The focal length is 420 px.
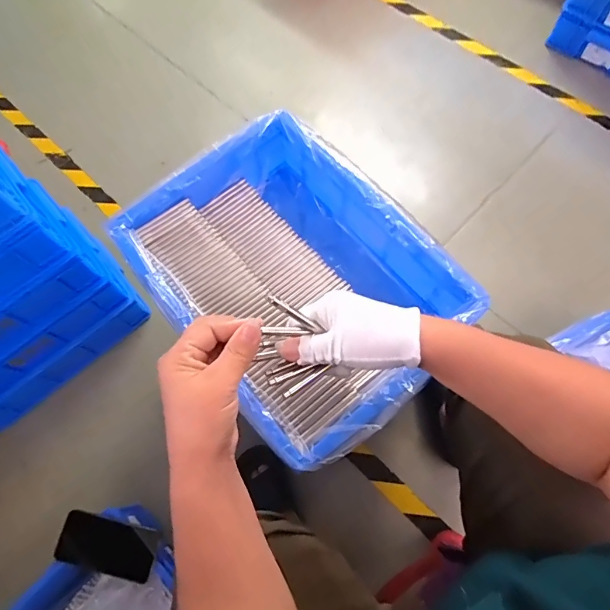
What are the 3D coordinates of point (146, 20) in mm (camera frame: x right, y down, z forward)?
(-466, -837, 1236)

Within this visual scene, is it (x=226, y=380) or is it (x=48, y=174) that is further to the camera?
(x=48, y=174)

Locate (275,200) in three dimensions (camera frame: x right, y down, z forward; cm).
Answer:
(-4.9, -17.3, 69.3)

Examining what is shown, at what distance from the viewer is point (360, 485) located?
32.10 inches

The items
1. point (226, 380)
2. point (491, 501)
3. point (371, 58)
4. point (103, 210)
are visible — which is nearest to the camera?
point (226, 380)

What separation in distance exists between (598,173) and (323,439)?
1.072 metres

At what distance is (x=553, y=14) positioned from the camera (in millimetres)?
1101

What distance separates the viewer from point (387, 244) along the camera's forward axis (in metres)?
0.592

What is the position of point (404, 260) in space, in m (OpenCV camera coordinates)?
(0.137, -0.061, 0.577)

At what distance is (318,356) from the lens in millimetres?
342

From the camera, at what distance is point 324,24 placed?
1246 mm

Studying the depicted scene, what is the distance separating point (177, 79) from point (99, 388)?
816mm

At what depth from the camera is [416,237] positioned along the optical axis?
527 mm

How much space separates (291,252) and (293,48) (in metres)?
0.944

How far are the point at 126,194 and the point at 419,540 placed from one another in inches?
39.92

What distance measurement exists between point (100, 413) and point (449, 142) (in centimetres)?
111.9

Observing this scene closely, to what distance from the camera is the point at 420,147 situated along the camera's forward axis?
1105 mm

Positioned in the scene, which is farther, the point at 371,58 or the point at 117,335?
the point at 371,58

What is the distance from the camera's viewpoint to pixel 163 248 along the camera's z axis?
1.845 feet

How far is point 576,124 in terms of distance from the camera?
3.503ft

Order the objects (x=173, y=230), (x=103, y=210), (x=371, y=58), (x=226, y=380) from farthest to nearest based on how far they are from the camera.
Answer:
1. (x=371, y=58)
2. (x=103, y=210)
3. (x=173, y=230)
4. (x=226, y=380)

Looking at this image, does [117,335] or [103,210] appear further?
[103,210]

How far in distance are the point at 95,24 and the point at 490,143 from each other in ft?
3.656
